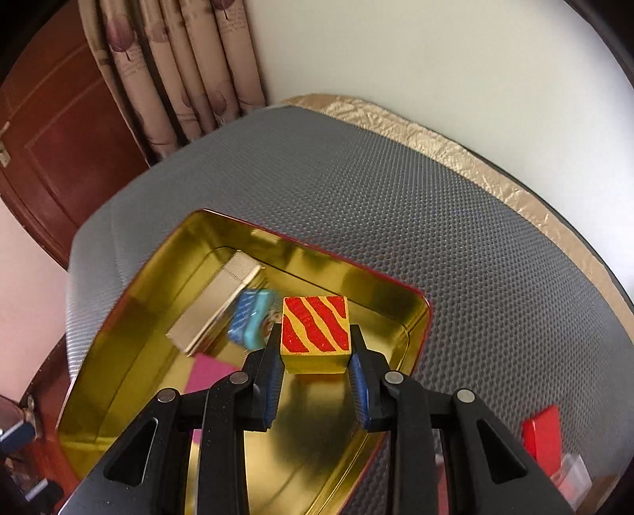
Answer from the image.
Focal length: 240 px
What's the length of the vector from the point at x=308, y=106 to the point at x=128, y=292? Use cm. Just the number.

39.8

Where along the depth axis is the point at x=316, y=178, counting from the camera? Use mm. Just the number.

244

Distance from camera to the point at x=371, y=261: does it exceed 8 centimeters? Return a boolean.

True

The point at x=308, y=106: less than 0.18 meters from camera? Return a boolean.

False

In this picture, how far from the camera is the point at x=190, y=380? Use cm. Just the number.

12.5

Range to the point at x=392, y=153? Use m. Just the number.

0.261

